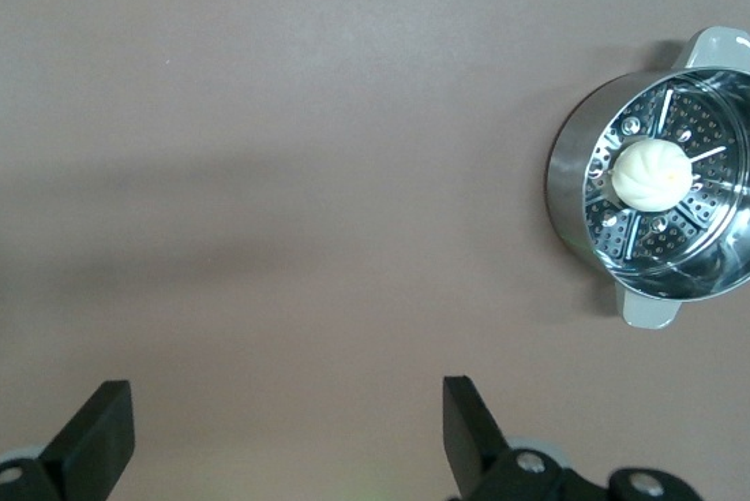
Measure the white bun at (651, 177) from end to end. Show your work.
Actual span ≈ 7.7 cm
Endpoints: (651, 138), (651, 210)
Span in pixels = 210 − 138 = 72 px
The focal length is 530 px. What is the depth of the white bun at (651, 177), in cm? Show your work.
Depth = focal length × actual span / span in pixels = 530 × 7.7 / 72 = 56.7 cm
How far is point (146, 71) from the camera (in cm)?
54.0
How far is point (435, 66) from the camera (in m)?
0.555
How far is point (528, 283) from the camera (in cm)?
61.0
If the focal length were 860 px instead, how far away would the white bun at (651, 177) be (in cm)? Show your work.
Depth = focal length × actual span / span in pixels = 860 × 7.7 / 72 = 92.0 cm
